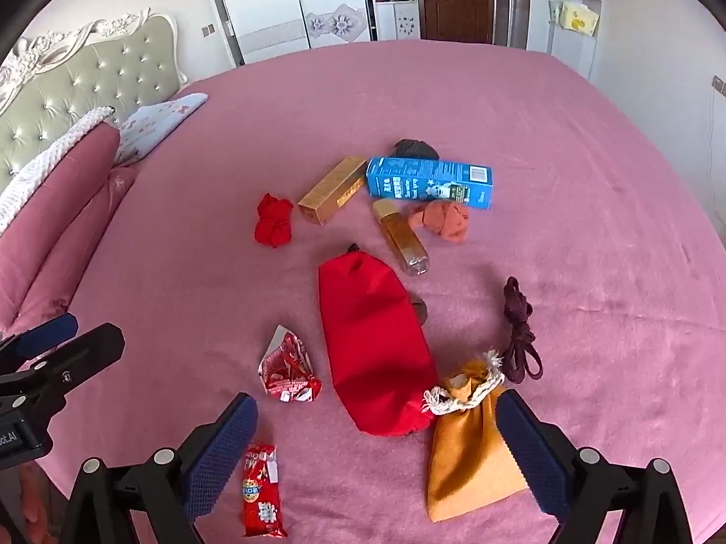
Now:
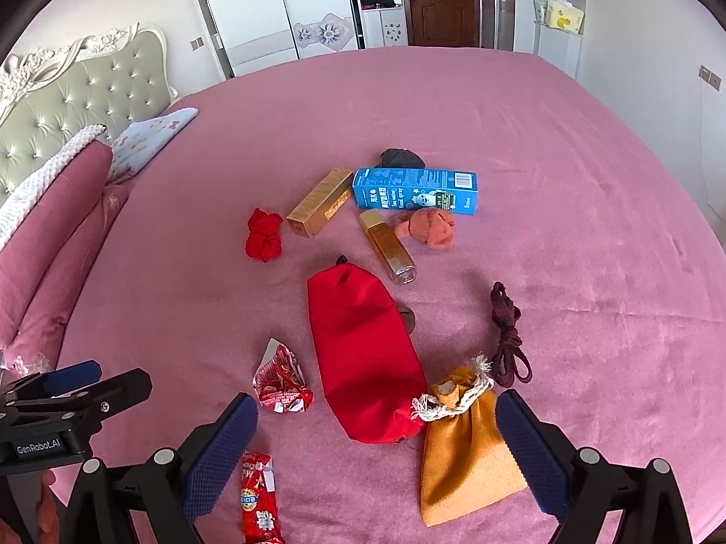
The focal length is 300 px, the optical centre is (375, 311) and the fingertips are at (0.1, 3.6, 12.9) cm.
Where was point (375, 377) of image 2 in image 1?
[386, 368]
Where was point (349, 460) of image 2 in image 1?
[356, 452]
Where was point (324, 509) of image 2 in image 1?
[329, 501]
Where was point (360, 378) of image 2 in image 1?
[370, 369]
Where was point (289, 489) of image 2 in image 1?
[293, 481]
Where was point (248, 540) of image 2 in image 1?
[249, 532]
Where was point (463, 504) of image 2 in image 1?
[470, 500]
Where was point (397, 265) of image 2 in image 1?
[410, 255]
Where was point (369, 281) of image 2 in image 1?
[382, 270]
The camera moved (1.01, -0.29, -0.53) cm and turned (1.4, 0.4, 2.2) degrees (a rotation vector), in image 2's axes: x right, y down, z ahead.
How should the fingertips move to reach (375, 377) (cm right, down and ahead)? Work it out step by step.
Match in image 1: (386, 368)
Lens distortion: small
With the camera's turn undone = (386, 368) rotated by (-1.4, -0.4, -2.2) degrees = (386, 375)
Shift in x = 386 - 375 = 11 px
Pixels from centre = 386 - 375 = 11 px
Depth = (focal length × move right - pixels from centre × move ahead) / shift = (300 × 1.01 - 11 × (-0.53)) / 11 = (303 - (-5.83)) / 11 = 308.83 / 11 = 28.1 cm
Right of the camera = (x - centre x) × depth / focal length = (375 - 375) × 28.1 / 300 = 0.0 cm
Down from the camera = (y - centre y) × depth / focal length = (377 - 311) × 28.1 / 300 = 6.2 cm
Offset = (right, down, depth) - fingertips = (0.0, 6.2, 28.1) - (0.1, 3.6, 12.9) = (-0.1, 2.6, 15.2) cm
Would closing now pinch that exact spot? no
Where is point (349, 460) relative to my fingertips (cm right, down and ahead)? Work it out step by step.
Match in image 1: (356, 452)
Lens distortion: too large to triangulate
Depth by eye ≈ 25.8 cm
Right of the camera ≈ -2.4 cm
Down from the camera ≈ 14.1 cm
Offset = (right, down, depth) - fingertips = (-2.4, 14.1, 25.8) - (0.1, 3.6, 12.9) = (-2.5, 10.5, 12.9) cm
Would closing now pinch that exact spot? no
